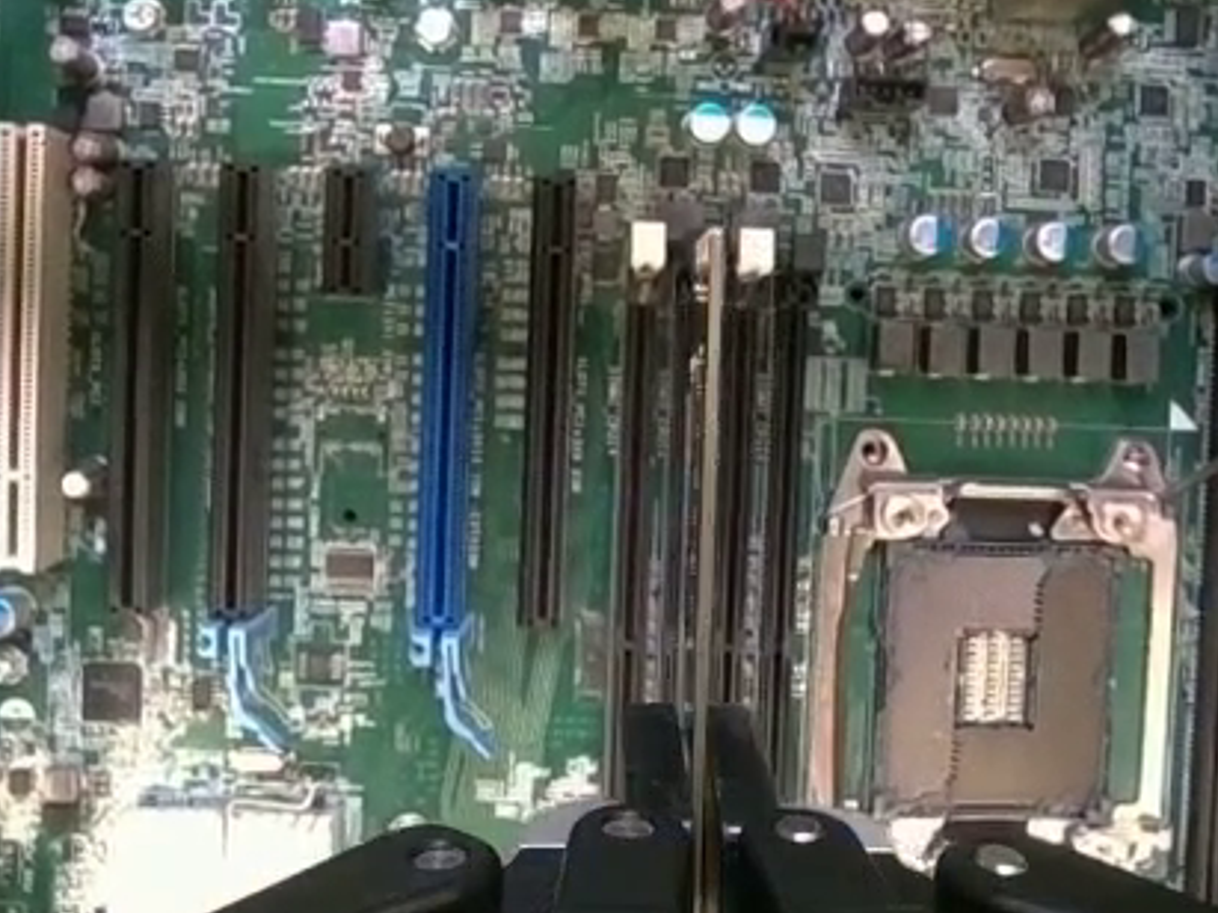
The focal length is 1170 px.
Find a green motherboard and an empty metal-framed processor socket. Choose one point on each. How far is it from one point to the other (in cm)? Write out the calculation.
Green motherboard: pixel (333, 487), depth ~ 23.9 cm
Empty metal-framed processor socket: pixel (991, 665), depth ~ 24.3 cm
Gap across the image ~ 14.1 cm
Depth gap = 24.3 - 23.9 = 0.4 cm
Distance = sqrt(gap across the image**2 + depth gap**2) = sqrt(14.1**2 + 0.4**2) = 14.1 cm
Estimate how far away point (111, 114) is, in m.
0.232
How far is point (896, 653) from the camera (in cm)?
24.2
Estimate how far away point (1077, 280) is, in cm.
24.3
